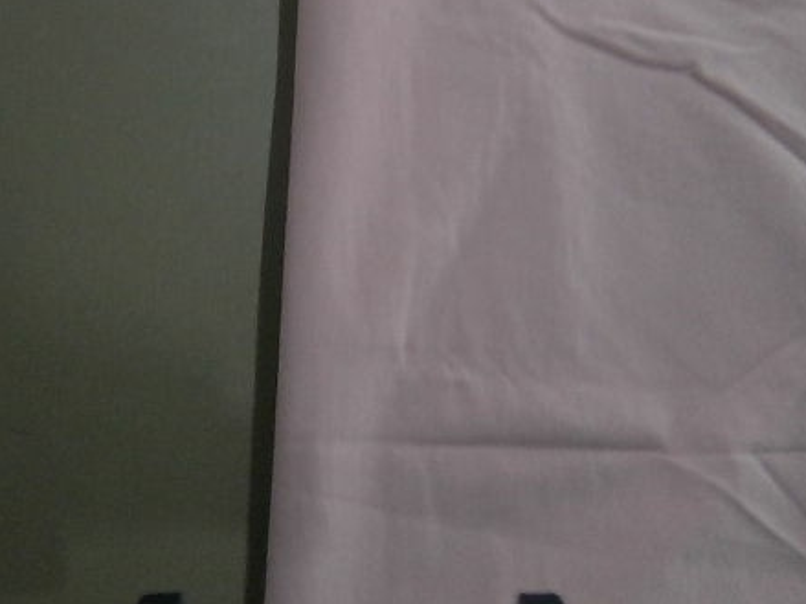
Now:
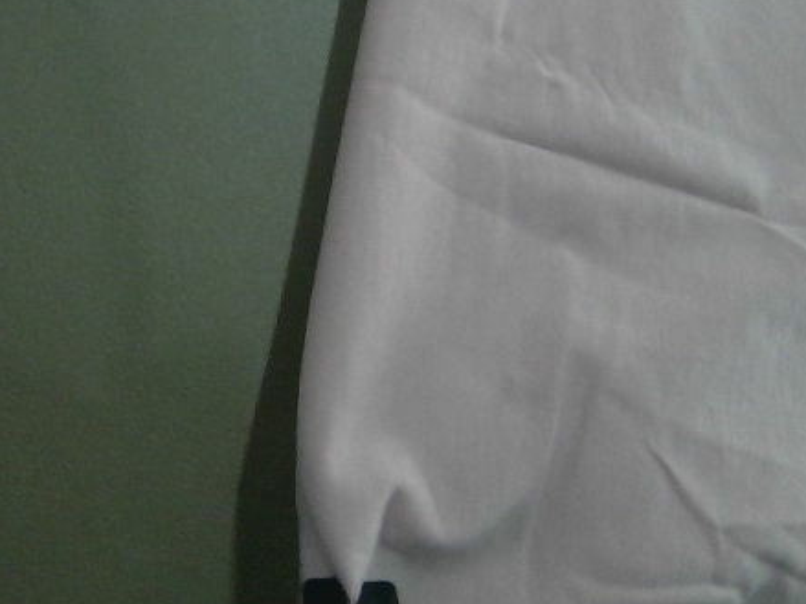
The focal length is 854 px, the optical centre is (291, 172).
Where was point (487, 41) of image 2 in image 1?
[393, 364]
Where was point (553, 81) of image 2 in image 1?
[458, 383]
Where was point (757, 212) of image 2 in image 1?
[663, 449]
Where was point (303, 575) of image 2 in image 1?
out of view
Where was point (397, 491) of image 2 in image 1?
out of view
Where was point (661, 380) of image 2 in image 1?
out of view
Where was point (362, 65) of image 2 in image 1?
[285, 418]
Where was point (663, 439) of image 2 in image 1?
out of view
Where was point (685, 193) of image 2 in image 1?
[594, 450]
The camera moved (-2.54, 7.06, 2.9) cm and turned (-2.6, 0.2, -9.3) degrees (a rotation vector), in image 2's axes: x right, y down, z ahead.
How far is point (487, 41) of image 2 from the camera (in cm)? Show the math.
In image 1: (393, 364)
Lens distortion: small
Corrected for the turn = (393, 364) rotated by (2.6, -0.2, 9.3) degrees = (360, 337)
Parallax in y = 337 − 41 = 296 px
Pixels from centre = 337 − 172 = 165 px
Depth = (focal length × move down − pixels from centre × move ahead) / parallax = (854 × 7.06 − 165 × 2.9) / 296 = (6029.24 − 478.5) / 296 = 5550.74 / 296 = 18.8 cm
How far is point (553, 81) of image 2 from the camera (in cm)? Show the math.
In image 1: (458, 383)
Lens distortion: small
Corrected for the turn = (458, 383) rotated by (2.6, -0.2, 9.3) degrees = (420, 366)
Parallax in y = 366 − 81 = 285 px
Pixels from centre = 366 − 172 = 194 px
Depth = (focal length × move down − pixels from centre × move ahead) / parallax = (854 × 7.06 − 194 × 2.9) / 285 = (6029.24 − 562.6) / 285 = 5466.64 / 285 = 19.2 cm
